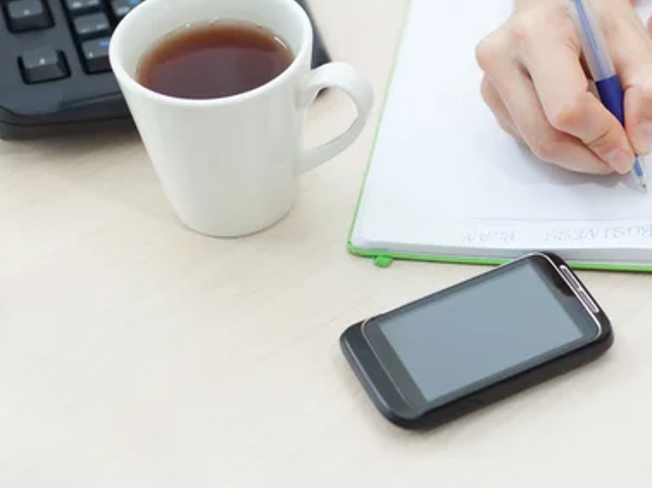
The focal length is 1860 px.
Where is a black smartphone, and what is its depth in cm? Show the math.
Position in the image: (478, 340)
Endpoints: (361, 381), (595, 302)
Size in pixels = sqrt((595 - 361)**2 + (381 - 302)**2) = 247 px
True size ~ 9.7 cm
Depth = focal length * true size / size in pixels = 1860 * 9.7 / 247 = 73.0 cm
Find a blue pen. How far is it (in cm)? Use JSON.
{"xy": [580, 7], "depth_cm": 78.5}
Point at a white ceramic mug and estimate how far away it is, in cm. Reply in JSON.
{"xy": [233, 130], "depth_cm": 72.9}
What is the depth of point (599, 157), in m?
0.782
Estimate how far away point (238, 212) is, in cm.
77.1
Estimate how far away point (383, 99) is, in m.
0.842
